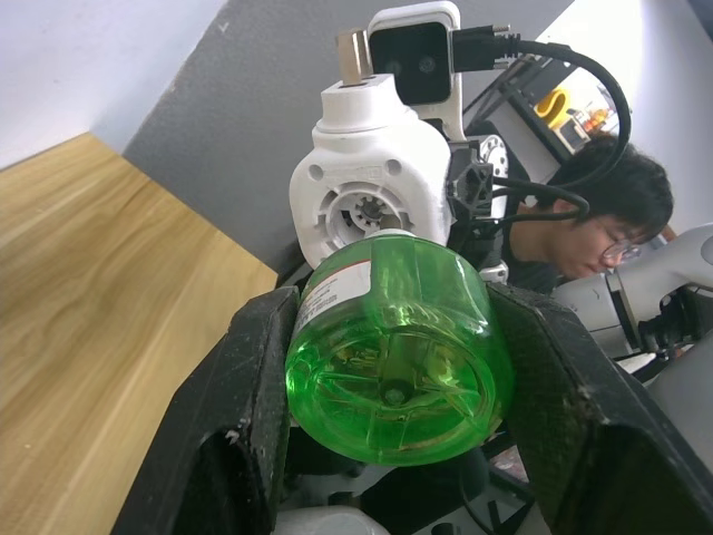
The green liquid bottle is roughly 4 cm across.
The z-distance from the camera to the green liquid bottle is 8 cm.
